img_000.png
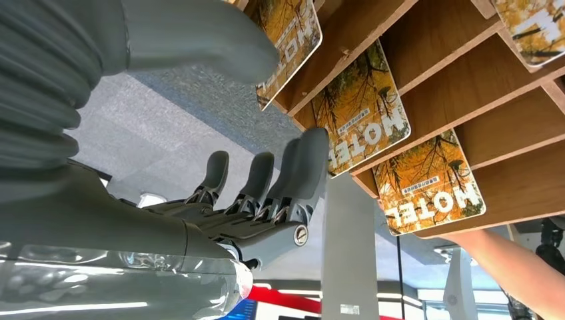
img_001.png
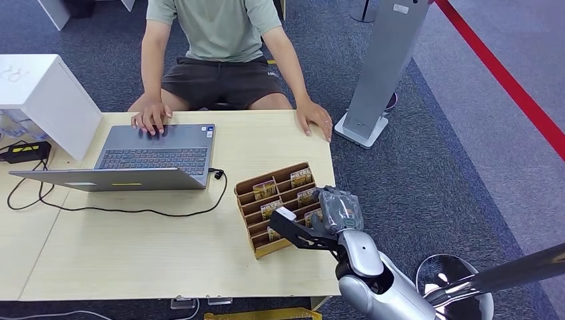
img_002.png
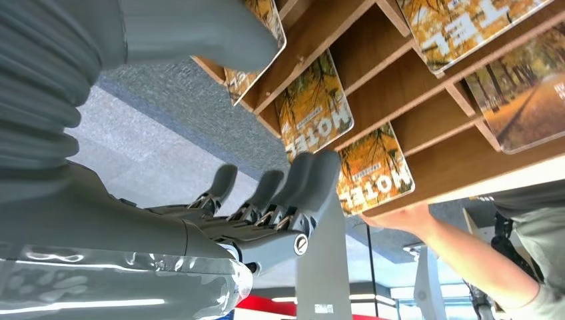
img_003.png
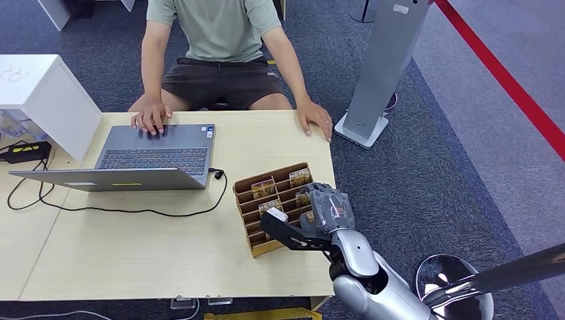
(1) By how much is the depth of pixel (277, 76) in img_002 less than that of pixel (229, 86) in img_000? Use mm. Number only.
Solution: 960
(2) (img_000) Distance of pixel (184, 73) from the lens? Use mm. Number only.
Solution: 1079
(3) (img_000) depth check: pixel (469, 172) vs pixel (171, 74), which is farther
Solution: pixel (171, 74)
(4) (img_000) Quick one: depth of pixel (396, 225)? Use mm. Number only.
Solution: 164
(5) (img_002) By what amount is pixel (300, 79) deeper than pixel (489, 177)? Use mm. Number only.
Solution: 33
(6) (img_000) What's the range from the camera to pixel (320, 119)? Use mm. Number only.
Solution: 167
